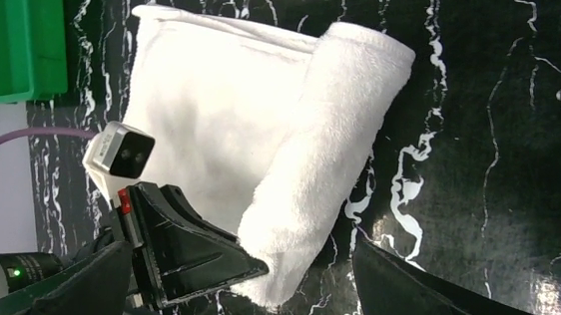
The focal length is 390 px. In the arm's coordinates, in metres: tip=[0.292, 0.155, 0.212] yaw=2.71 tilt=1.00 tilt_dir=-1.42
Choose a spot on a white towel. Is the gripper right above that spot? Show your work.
White towel: at (263, 116)
Spot straight below the gripper: (413, 202)
Error right in the image ~ -0.119 m
Error up in the image ~ 0.073 m
Image right, in the arm's axes = (cos(yaw), sin(yaw)) = (cos(2.71), sin(2.71)) = (-0.908, 0.418)
Image up, in the arm's axes = (-sin(yaw), cos(yaw)) = (-0.418, -0.908)
Move = error right * image right + error up * image up = -0.119 * (-0.908, 0.418) + 0.073 * (-0.418, -0.908) = (0.078, -0.116) m
Goal = tip + move = (0.292, 0.155) + (0.078, -0.116) = (0.370, 0.039) m
Length of the move = sqrt(0.078**2 + (-0.116)**2) = 0.140 m
Lined up (within 0.02 m)? 0.140 >= 0.02, so no
